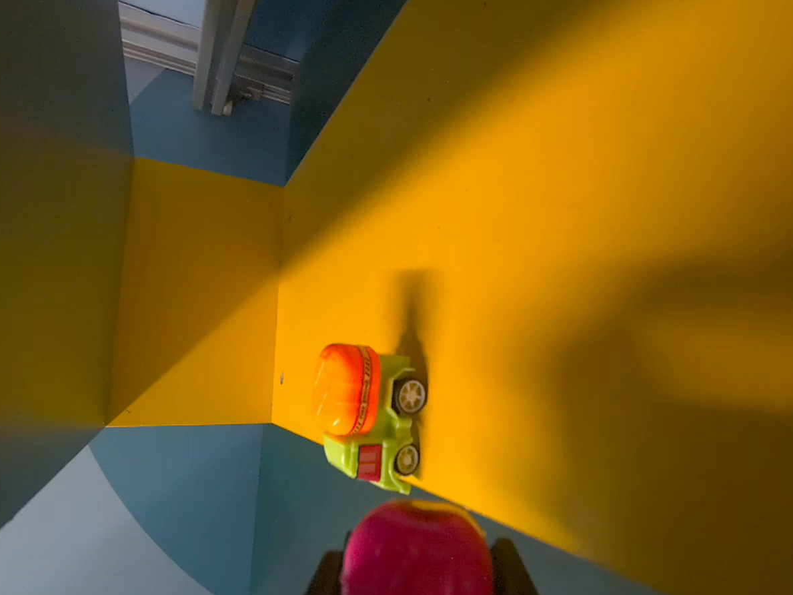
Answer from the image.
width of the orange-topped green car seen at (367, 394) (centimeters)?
3.5 cm
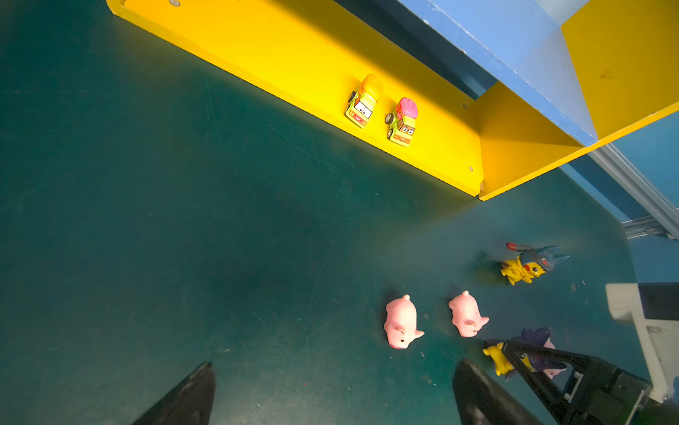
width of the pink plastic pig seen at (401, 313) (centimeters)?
3.3 cm
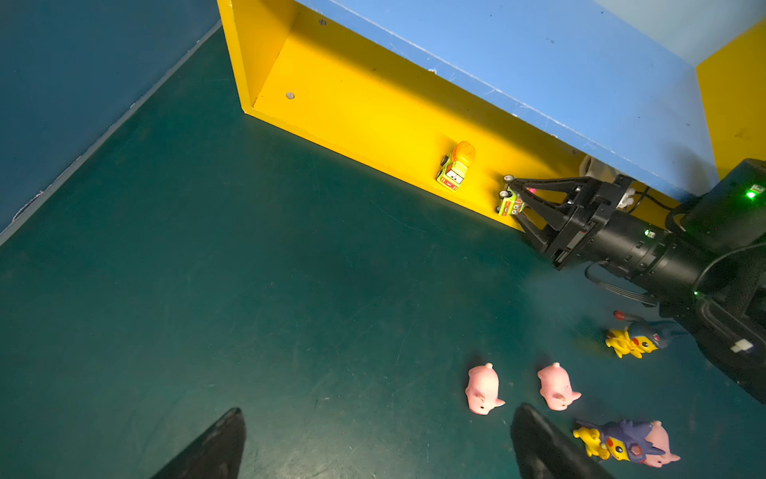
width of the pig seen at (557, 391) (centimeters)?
3.4 cm
